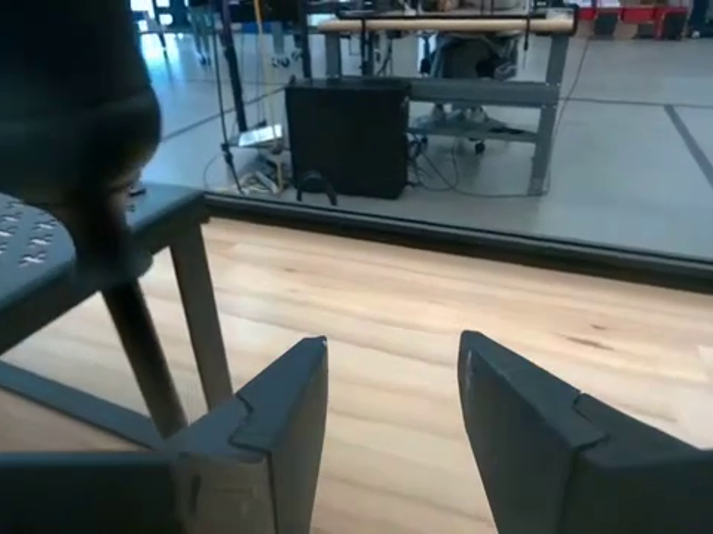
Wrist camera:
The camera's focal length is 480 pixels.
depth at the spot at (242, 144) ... 312 cm.
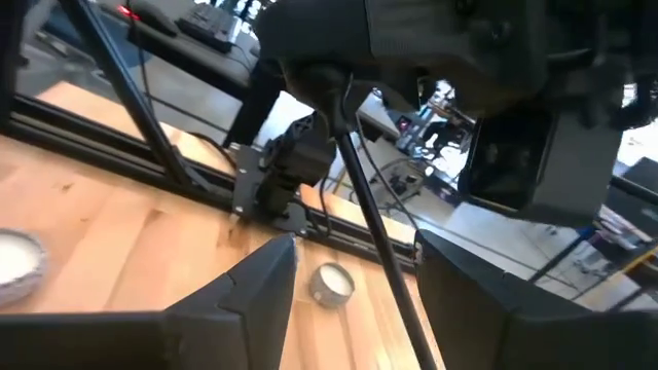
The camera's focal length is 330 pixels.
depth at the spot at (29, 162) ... 39 cm.
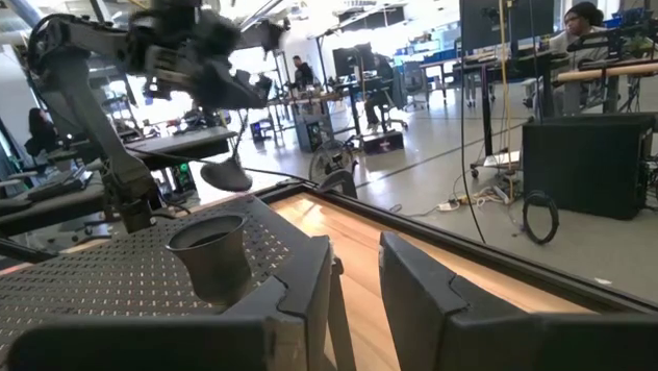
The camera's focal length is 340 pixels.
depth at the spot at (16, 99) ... 387 cm.
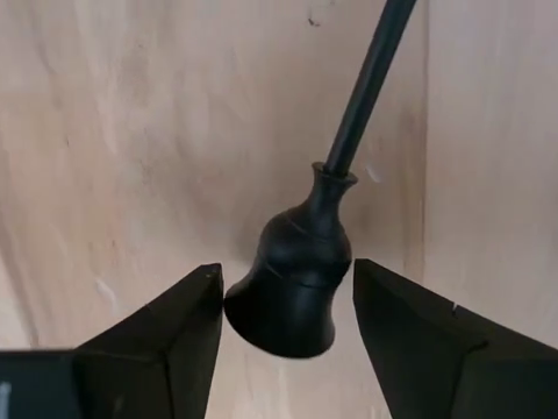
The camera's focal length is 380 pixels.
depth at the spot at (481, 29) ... 10 cm.
